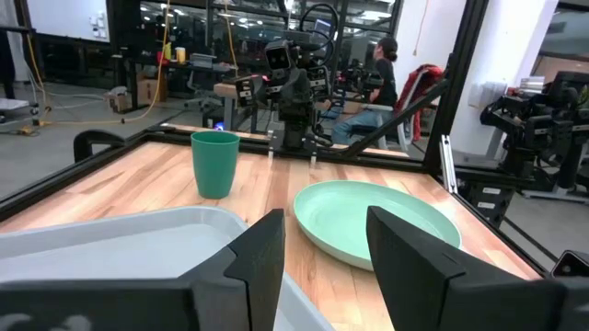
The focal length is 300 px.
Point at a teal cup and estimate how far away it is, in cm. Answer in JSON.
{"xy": [207, 157], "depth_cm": 46.8}
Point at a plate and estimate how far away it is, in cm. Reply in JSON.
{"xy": [332, 202], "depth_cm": 52.7}
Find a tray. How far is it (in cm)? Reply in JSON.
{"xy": [152, 245], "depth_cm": 37.0}
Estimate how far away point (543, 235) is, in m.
2.421
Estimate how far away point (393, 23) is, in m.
4.353
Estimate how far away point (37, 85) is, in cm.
418.8
